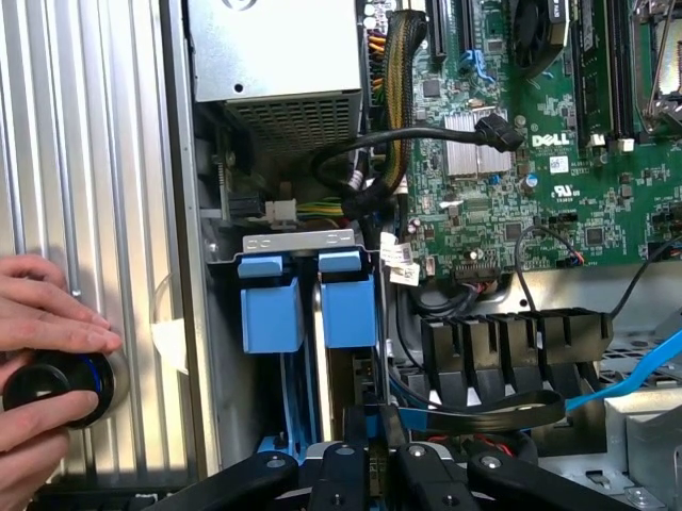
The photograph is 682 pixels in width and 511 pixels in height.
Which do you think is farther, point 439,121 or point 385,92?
point 439,121

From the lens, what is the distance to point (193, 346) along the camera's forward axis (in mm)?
154

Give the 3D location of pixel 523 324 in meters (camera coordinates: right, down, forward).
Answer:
(0.100, 0.035, 0.228)

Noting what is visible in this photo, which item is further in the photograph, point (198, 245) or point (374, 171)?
point (374, 171)

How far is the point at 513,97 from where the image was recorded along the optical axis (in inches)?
11.77

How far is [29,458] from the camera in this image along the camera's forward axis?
0.825ft

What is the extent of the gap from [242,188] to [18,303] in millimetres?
196

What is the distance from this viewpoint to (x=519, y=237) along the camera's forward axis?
0.988 ft

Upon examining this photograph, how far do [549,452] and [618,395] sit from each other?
0.06 m

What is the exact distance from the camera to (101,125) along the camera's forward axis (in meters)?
0.33

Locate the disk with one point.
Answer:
(375, 424)

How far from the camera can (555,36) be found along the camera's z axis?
0.23 metres

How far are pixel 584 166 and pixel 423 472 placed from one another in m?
0.28

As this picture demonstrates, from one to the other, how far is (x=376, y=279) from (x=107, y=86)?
11.55 inches

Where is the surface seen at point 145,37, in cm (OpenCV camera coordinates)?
(-15.3, -17.6, 32.7)

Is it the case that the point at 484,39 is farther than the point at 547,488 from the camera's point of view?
Yes

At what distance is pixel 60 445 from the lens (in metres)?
0.27

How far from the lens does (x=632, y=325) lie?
0.32 m
